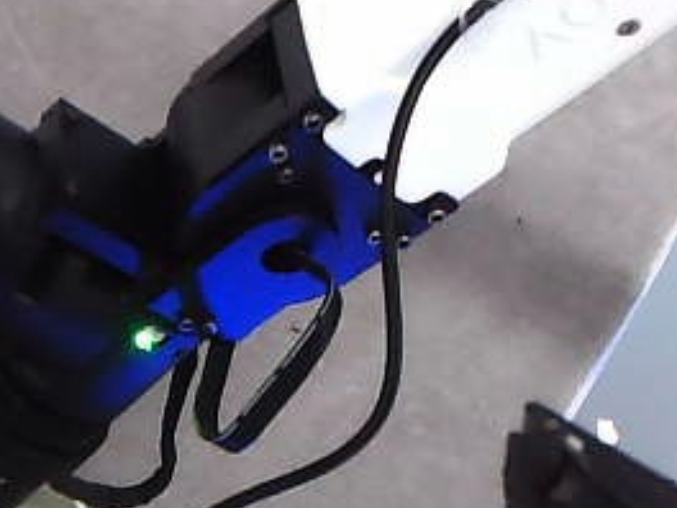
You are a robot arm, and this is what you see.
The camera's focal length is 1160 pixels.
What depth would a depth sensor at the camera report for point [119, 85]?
67.0 cm

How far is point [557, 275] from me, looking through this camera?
62.2 cm

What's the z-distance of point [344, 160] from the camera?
30.9 cm

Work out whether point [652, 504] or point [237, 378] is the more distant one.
point [237, 378]

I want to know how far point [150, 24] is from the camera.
71.4 cm

